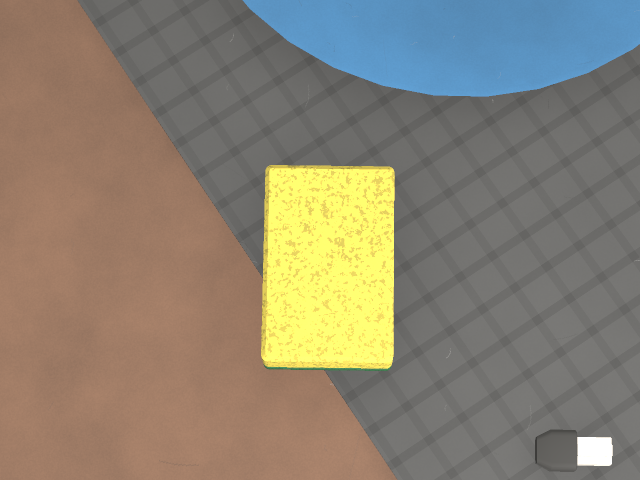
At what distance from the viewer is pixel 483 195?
2.532 ft

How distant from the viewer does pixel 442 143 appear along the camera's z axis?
2.551 feet

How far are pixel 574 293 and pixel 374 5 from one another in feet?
0.524

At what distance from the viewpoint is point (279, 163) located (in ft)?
2.547

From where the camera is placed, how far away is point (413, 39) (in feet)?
2.543

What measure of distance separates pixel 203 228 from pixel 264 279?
0.049 metres

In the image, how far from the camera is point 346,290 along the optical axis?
73.6 cm

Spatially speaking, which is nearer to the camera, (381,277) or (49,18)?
(381,277)

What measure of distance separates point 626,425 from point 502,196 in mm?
116

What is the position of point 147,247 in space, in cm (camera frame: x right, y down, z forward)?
(-7.8, 0.3, 77.0)

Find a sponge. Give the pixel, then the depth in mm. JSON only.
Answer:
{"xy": [328, 268], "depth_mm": 738}

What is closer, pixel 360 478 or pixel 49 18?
pixel 360 478

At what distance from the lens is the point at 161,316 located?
0.763m

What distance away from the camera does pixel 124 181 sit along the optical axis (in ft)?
2.550

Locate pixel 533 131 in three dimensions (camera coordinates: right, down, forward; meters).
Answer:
(0.097, -0.049, 0.778)

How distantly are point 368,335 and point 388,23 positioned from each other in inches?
5.81

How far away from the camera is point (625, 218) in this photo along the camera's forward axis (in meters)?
0.768
